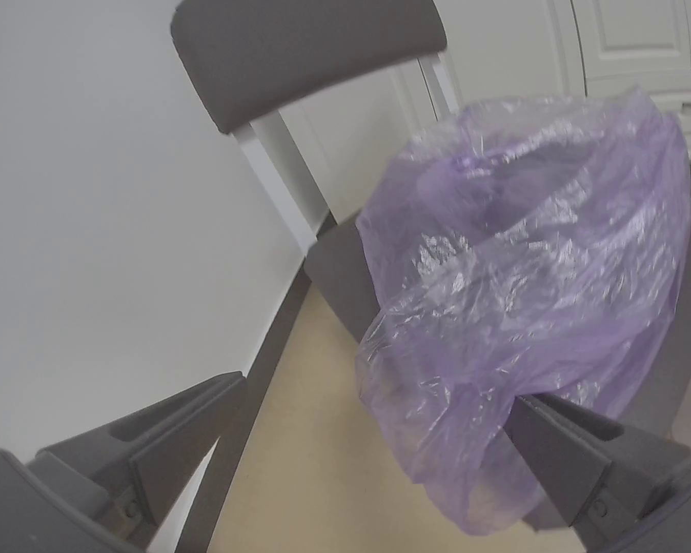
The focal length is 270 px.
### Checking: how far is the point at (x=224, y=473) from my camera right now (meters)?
The depth is 0.568 meters.

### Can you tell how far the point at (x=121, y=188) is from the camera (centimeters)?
I'd say 46.7 centimeters.

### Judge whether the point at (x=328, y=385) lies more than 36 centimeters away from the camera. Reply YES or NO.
YES

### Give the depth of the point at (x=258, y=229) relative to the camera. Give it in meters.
It's about 0.851 meters away.

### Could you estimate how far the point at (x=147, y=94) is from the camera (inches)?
19.6 inches.

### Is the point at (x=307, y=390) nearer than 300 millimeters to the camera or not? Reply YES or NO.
NO

